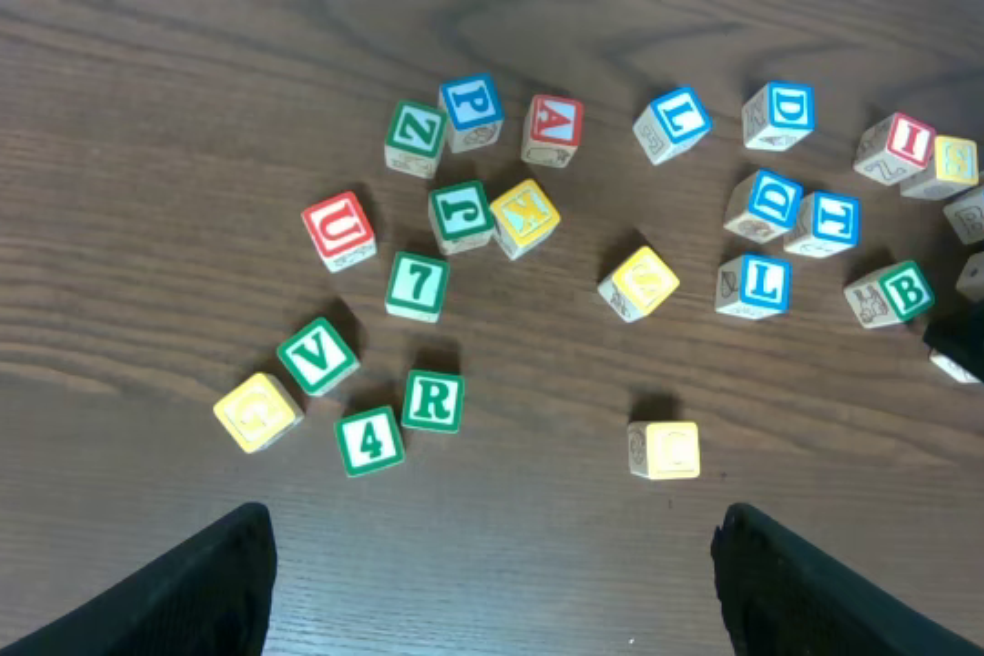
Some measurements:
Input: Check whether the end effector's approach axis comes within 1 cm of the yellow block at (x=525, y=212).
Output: No
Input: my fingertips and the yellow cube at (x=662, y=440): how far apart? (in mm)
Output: 250 mm
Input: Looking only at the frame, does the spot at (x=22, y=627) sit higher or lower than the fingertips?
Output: Lower
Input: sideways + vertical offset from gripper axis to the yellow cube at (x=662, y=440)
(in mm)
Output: 94 mm to the right and 125 mm down
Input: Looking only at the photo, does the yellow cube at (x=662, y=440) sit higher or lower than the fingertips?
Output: Higher
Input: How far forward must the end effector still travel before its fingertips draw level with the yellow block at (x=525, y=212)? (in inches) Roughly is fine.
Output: 10 in
